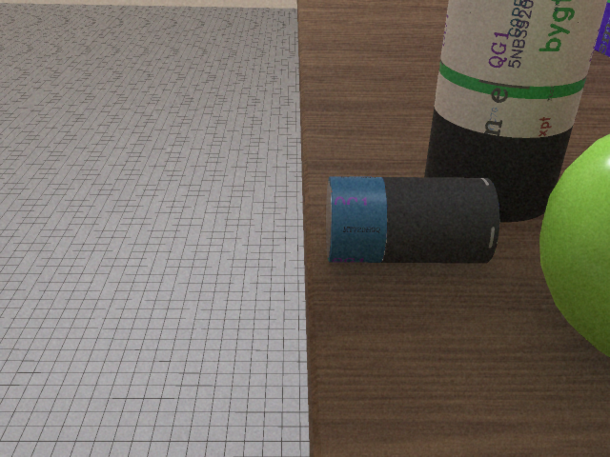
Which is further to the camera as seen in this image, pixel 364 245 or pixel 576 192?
pixel 364 245

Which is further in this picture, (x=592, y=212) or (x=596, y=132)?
(x=596, y=132)

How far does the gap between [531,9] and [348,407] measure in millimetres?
154

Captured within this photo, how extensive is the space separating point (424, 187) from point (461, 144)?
0.045 m

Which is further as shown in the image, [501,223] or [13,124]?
[13,124]

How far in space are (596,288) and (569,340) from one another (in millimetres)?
44

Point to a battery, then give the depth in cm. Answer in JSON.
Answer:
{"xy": [411, 220], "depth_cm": 22.0}

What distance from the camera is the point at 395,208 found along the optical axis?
22.0 centimetres

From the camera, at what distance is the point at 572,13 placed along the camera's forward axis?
0.731 feet

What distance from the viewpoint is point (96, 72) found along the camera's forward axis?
3214 mm

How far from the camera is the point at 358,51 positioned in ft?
1.592

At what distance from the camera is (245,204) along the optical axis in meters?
2.082

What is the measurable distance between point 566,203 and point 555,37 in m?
0.080

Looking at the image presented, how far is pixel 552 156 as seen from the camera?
257mm

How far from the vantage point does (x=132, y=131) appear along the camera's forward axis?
2.576 metres

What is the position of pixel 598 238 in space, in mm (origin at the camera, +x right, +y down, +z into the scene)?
(79, 3, 166)

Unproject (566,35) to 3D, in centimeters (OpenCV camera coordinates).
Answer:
(9.7, -7.1, 22.7)

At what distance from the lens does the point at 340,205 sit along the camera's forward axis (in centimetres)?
22.0
